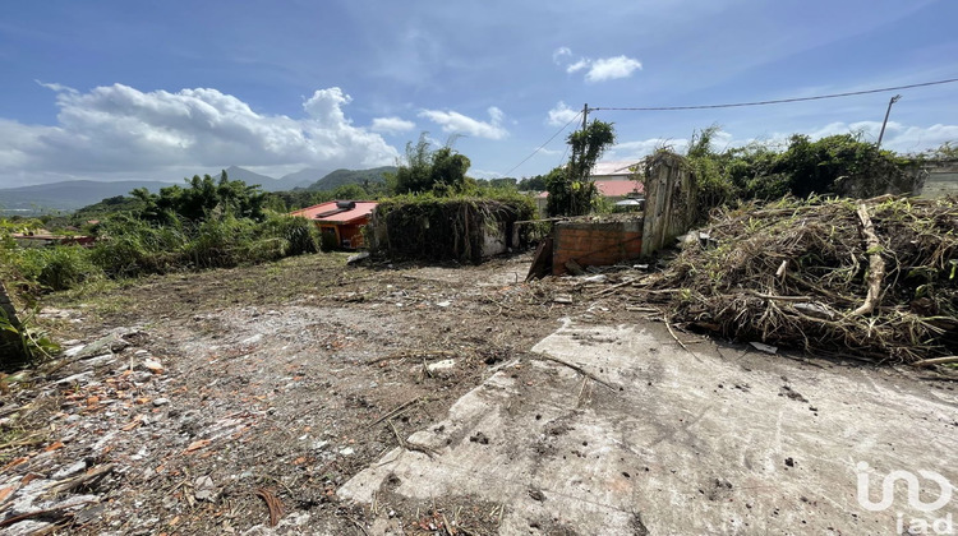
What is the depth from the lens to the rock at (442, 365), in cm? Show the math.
Edges: (426, 370), (456, 362)
Physical span across the view ≈ 27.5 cm
Apparent span = sqrt((456 - 426)^2 + (370 - 362)^2) = 31 px
Focal length ≈ 340 px
Distance from the camera = focal length * physical span / apparent span = 340 * 27.5 / 31 = 301.6 cm
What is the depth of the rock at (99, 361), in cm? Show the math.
Edges: (87, 362), (116, 354)
Physical span across the view ≈ 29.3 cm
Apparent span = sqrt((116 - 87)^2 + (362 - 354)^2) = 30 px
Distance from the camera = focal length * physical span / apparent span = 340 * 29.3 / 30 = 332.1 cm
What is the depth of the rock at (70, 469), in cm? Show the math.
Edges: (51, 478), (89, 461)
Physical span across the view ≈ 23.7 cm
Apparent span = sqrt((89 - 51)^2 + (478 - 461)^2) = 42 px
Distance from the camera = focal length * physical span / apparent span = 340 * 23.7 / 42 = 191.9 cm
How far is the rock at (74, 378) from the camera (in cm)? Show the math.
Edges: (55, 384), (93, 372)
Physical span across the view ≈ 34.6 cm
Apparent span = sqrt((93 - 55)^2 + (384 - 372)^2) = 40 px
Distance from the camera = focal length * physical span / apparent span = 340 * 34.6 / 40 = 294.1 cm
